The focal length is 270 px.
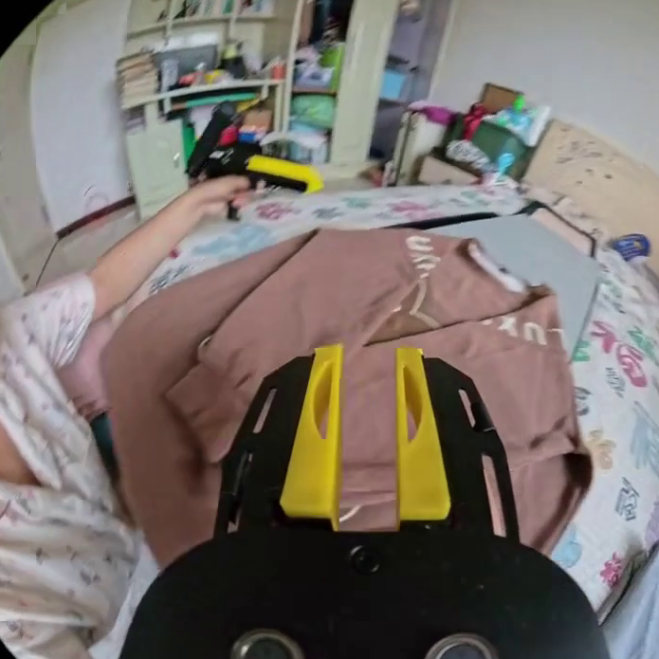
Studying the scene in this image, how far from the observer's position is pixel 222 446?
0.242 meters

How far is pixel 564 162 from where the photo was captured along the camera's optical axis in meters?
1.264

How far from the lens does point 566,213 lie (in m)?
1.171

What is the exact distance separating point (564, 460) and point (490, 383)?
0.165 m

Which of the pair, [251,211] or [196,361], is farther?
[251,211]

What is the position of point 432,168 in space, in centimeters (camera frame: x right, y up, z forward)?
(72.9, 123.1, 173.0)

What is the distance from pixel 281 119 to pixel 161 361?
7.904 ft

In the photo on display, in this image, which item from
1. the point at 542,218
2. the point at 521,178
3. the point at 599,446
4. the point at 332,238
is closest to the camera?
the point at 599,446

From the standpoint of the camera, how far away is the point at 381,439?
10.71 inches

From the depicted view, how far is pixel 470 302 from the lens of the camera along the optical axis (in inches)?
17.98

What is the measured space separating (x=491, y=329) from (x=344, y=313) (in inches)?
9.76

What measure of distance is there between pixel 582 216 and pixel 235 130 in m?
2.812

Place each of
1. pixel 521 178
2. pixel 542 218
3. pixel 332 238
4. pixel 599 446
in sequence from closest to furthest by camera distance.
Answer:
1. pixel 599 446
2. pixel 332 238
3. pixel 542 218
4. pixel 521 178

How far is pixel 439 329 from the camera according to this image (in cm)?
39.0

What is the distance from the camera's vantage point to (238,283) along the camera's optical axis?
45.4cm

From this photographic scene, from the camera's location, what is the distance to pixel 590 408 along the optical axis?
1.022 ft

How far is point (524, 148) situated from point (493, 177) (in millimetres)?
567

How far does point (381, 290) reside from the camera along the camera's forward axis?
0.453 m

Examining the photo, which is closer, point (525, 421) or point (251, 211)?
point (525, 421)

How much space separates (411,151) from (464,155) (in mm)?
578

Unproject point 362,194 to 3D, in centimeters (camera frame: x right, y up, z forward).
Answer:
(10.7, 48.4, 90.0)

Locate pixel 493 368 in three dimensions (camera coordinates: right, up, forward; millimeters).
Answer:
(239, -54, 341)

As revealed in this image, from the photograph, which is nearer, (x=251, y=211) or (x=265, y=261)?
(x=265, y=261)
